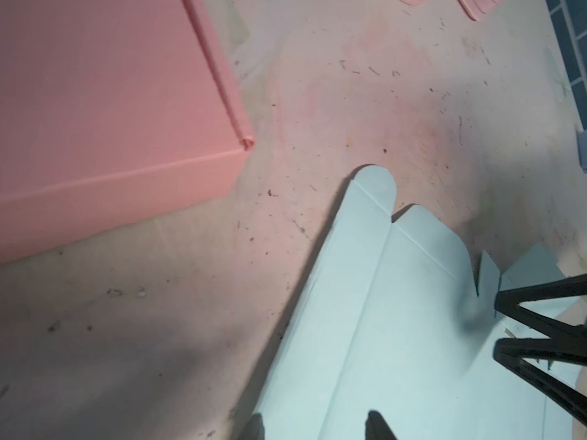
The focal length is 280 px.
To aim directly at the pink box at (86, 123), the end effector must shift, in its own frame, up.
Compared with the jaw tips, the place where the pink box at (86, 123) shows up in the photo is higher.
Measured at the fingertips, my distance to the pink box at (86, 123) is 0.11 m.
